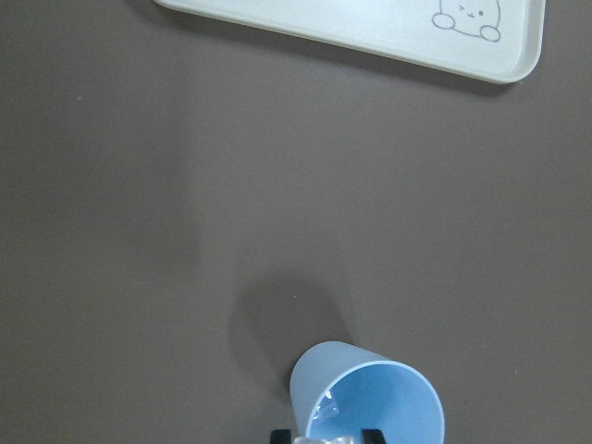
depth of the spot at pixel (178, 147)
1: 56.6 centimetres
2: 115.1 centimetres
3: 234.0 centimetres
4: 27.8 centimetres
4
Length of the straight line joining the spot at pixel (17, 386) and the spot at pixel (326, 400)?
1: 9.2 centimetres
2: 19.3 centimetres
2
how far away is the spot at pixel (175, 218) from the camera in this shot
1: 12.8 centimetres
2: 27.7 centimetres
2
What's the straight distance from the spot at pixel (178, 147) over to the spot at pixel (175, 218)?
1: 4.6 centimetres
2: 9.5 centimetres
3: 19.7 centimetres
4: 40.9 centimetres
1
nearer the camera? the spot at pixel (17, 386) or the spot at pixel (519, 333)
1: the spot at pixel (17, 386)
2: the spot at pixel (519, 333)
1
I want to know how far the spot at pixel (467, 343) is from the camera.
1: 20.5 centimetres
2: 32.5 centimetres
2
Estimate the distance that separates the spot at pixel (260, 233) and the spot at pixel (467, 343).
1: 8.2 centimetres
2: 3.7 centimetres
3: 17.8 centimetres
3
